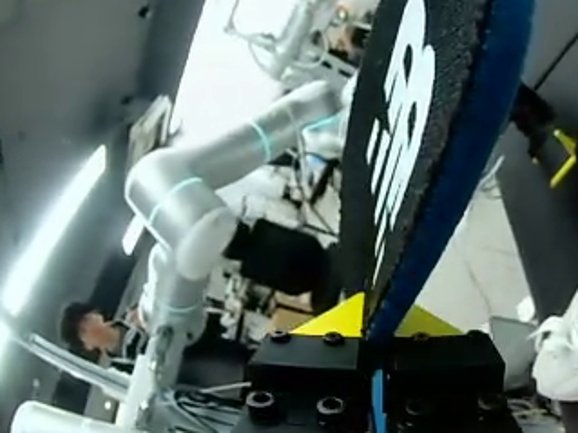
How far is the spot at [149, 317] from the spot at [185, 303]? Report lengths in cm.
About 14.2 cm.
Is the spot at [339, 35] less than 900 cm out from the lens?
Yes.
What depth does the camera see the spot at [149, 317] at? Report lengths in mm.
About 803 mm.
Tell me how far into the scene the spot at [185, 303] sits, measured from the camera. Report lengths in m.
About 0.732 m.
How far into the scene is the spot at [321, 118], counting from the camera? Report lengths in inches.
About 29.4 in.
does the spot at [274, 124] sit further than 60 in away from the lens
No.
